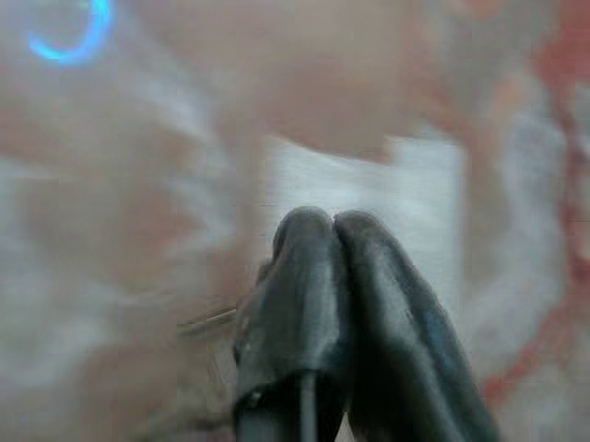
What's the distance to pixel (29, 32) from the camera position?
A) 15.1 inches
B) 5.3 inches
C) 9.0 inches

B)

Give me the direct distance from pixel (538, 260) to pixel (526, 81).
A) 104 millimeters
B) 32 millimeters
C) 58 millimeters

A)

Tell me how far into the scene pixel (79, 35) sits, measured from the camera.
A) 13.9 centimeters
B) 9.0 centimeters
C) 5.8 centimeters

A)

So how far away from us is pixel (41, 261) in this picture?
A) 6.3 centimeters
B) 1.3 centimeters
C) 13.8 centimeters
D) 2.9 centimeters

C)

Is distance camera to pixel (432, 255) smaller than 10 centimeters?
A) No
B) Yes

A)

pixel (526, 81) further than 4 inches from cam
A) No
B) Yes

B)

